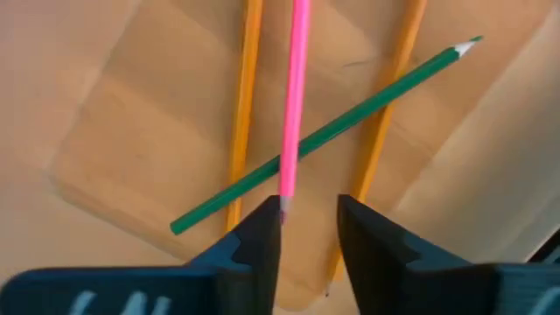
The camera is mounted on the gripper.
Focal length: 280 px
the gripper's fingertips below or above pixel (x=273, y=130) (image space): Below.
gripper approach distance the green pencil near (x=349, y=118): 4.7cm.
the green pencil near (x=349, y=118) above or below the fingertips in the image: Above.
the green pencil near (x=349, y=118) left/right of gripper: Right.
